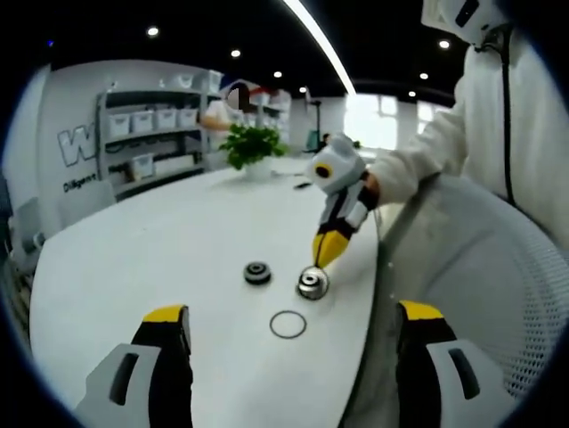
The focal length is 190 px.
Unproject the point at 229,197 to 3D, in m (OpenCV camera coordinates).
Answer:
(-0.214, -0.065, 0.712)

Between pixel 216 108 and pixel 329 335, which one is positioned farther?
pixel 216 108

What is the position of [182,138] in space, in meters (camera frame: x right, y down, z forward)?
(-1.631, -1.215, 2.553)

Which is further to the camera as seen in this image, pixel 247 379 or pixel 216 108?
pixel 216 108

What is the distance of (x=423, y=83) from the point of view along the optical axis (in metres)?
2.659

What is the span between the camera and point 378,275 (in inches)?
12.35

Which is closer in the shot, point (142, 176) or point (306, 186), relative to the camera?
point (306, 186)

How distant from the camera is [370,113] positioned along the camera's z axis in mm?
4266

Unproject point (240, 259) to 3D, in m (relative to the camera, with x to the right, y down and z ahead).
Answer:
(-0.080, 0.083, 0.332)

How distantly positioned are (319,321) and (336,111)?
18.323ft

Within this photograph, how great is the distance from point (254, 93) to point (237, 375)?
4.296 m

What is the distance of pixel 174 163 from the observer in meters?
2.282

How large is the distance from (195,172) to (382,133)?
459.9 centimetres

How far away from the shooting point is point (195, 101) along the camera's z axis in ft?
7.478

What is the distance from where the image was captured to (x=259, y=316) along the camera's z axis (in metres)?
0.215

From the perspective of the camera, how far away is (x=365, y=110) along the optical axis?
4.303 meters

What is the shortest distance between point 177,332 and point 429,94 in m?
6.009

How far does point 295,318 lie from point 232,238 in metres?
0.247

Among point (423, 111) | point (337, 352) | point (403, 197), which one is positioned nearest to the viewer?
point (337, 352)

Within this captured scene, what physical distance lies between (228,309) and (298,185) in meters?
0.682

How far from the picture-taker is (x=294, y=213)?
0.541m

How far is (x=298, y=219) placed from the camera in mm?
498

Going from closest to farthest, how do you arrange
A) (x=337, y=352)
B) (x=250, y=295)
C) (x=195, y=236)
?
1. (x=337, y=352)
2. (x=250, y=295)
3. (x=195, y=236)
